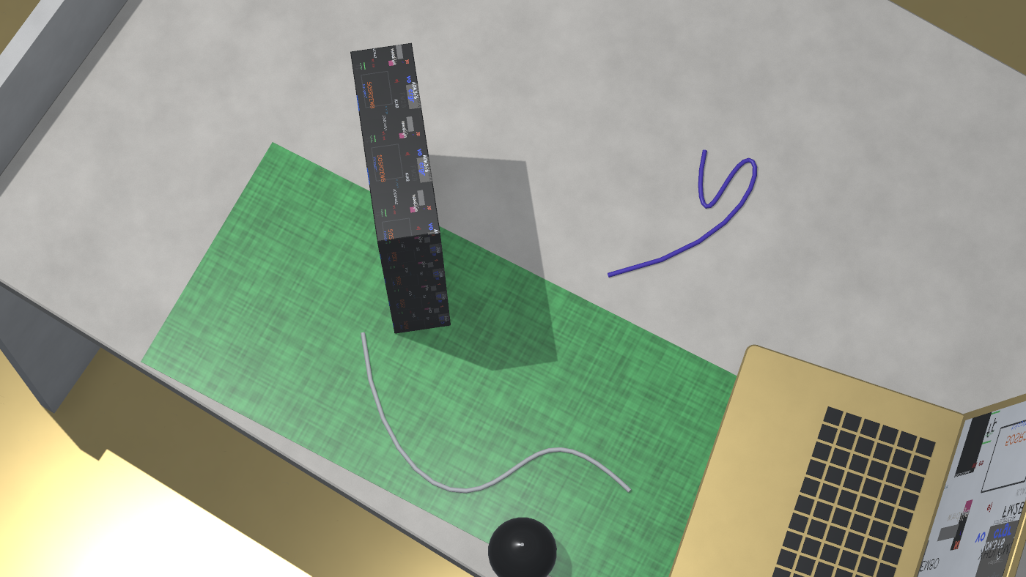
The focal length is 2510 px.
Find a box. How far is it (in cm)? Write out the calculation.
Position in the image: (401, 187)
Opposite edges: (370, 192), (432, 184)
Span in the image = √((432 − 370)² + (192 − 184)²) = 63 px
Physical span ≈ 5.7 cm
Distance from the camera = focal length × physical span ÷ span in the image = 2510 × 5.7 ÷ 63 = 227.1 cm
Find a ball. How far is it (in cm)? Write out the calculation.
Position in the image: (522, 549)
Opposite edges: (488, 546), (555, 546)
Span in the image = 555 − 488 = 67 px
Physical span ≈ 6.5 cm
Distance from the camera = focal length × physical span ÷ span in the image = 2510 × 6.5 ÷ 67 = 243.5 cm
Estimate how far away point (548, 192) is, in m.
2.565
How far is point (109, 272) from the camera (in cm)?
254.3
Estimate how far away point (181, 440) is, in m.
3.139
